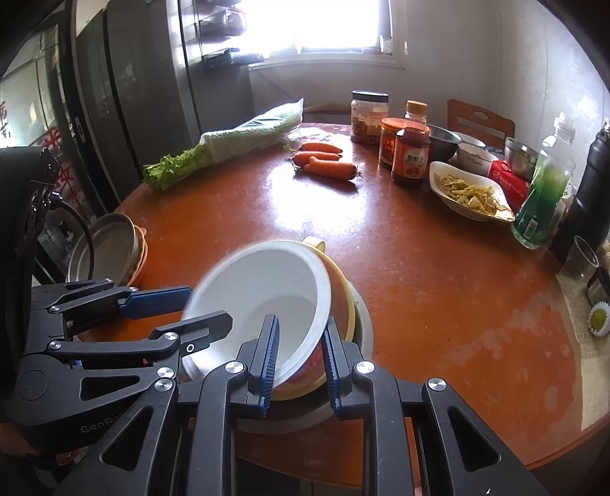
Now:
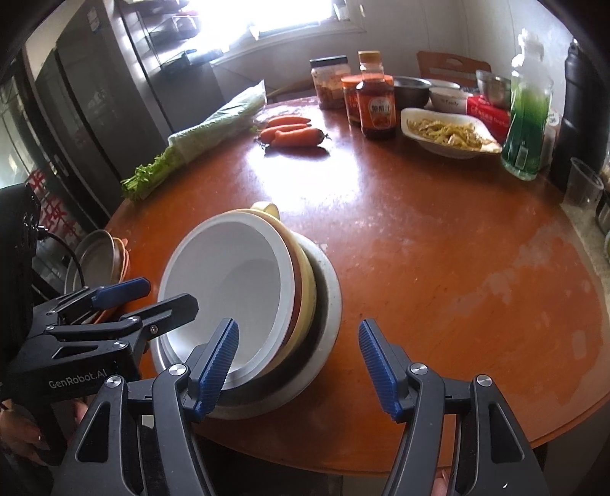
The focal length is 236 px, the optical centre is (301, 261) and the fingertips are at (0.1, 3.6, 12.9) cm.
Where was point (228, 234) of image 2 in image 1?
[276, 262]
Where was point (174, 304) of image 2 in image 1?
[211, 322]
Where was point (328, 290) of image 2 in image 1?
[362, 331]
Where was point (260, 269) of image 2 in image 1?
[296, 304]
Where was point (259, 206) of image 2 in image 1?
[311, 241]
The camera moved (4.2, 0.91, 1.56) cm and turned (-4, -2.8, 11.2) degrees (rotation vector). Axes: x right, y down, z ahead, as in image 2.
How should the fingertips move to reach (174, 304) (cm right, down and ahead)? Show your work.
Same point in image 1: (211, 322)
Lens distortion: too large to triangulate
Depth by eye ≈ 12.9 cm
Right of the camera ≈ -7.8 cm
Down from the camera ≈ 2.7 cm
Offset = (right, down, depth) - fingertips = (-7.8, 2.7, 12.9) - (0.1, 3.6, 12.9) = (-7.9, -0.9, 0.0) cm
If I closed now, would that point be between the fingertips? no
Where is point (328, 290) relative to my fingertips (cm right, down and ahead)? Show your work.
Same point in image 1: (362, 331)
Lens distortion: too large to triangulate
Depth by eye ≈ 13.4 cm
Right of the camera = (x - centre x) · depth / focal length = (328 - 301) · 13.4 / 236 = 1.5 cm
Down from the camera = (y - centre y) · depth / focal length = (290 - 261) · 13.4 / 236 = 1.6 cm
Offset = (right, down, depth) - fingertips = (1.5, 1.6, 13.4) - (0.1, 3.6, 12.9) = (1.4, -2.0, 0.5) cm
If I closed now, would that point be between the fingertips? maybe
